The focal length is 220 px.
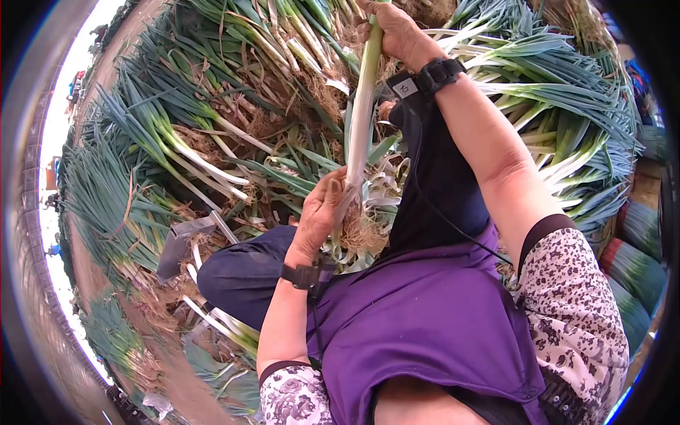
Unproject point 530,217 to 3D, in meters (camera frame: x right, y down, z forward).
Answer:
(0.187, 0.000, 0.160)

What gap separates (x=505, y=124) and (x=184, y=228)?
0.757 meters

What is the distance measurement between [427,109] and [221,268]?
46.2 cm

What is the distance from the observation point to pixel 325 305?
0.372 metres

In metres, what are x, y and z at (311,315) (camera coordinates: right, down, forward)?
(-0.061, 0.183, 0.377)

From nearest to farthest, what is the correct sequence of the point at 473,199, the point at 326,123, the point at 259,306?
the point at 473,199 < the point at 259,306 < the point at 326,123

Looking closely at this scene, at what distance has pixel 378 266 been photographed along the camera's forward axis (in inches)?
13.65

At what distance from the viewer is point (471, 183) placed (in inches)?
11.20

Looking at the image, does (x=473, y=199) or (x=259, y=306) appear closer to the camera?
(x=473, y=199)

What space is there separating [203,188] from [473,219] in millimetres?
1002

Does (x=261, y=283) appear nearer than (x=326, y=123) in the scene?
Yes

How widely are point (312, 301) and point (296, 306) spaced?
0.075 metres

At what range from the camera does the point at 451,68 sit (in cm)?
19.6

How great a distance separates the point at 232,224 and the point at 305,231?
70.5cm

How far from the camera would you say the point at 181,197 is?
0.783 m

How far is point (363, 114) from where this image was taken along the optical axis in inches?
11.22

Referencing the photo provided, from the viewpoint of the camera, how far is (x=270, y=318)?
0.305m

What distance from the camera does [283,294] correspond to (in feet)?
1.014

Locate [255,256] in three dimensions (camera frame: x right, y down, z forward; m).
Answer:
(-0.197, 0.085, 0.451)

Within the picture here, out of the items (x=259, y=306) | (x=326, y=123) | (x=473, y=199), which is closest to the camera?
(x=473, y=199)

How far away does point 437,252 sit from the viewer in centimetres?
31.5

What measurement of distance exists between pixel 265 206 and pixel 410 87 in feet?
2.278
